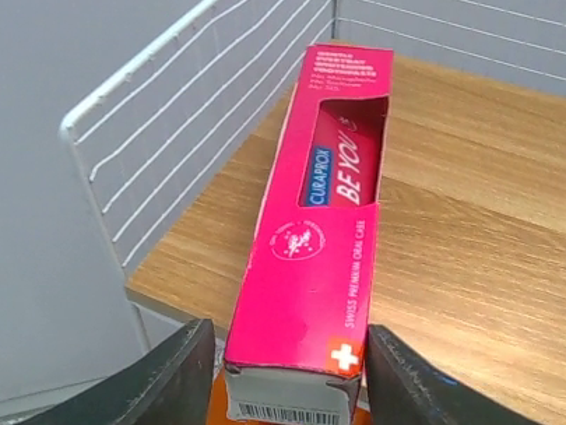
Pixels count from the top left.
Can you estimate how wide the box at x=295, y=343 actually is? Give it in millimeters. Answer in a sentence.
The estimated width of the box at x=295, y=343 is 35 millimeters.
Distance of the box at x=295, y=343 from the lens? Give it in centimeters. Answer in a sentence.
The box at x=295, y=343 is at a depth of 13.5 centimeters.
